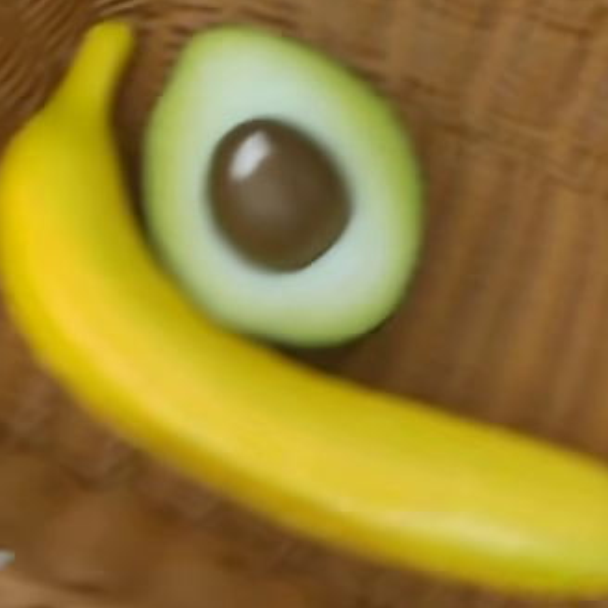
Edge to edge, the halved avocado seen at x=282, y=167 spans 7.6 cm.
